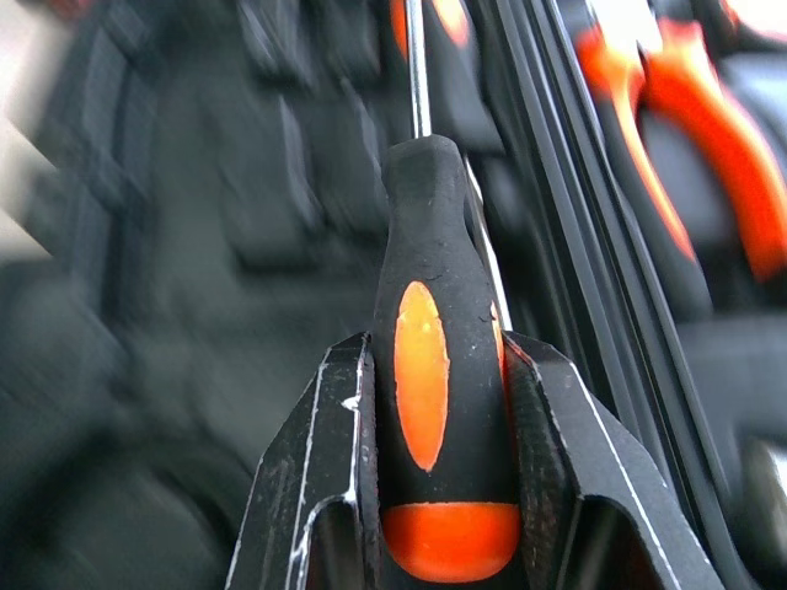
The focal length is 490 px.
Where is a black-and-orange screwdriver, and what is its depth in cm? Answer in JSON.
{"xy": [449, 510], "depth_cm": 6.7}
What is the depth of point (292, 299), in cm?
11.9
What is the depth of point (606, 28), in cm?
15.9
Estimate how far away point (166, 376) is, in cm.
10.8
